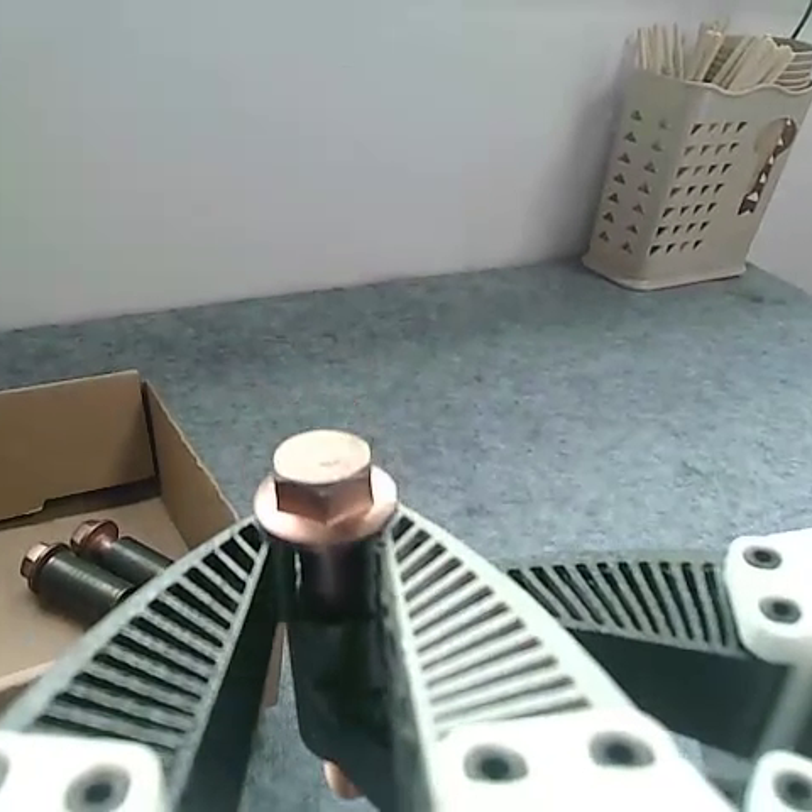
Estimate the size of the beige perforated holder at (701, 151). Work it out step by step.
Actual size ≈ 15.7 cm
Opposite edges: (671, 285), (721, 90)
Apparent size = sqrt((721 - 671)^2 + (285 - 90)^2) = 201 px
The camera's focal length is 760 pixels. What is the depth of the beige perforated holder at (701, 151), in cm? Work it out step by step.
Distance = focal length * actual size / apparent size = 760 * 15.7 / 201 = 59.4 cm
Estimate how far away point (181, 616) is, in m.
0.099
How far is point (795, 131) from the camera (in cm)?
61.3
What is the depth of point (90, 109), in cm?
42.4
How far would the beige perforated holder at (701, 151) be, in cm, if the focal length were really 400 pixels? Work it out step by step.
Distance = focal length * actual size / apparent size = 400 * 15.7 / 201 = 31.2 cm
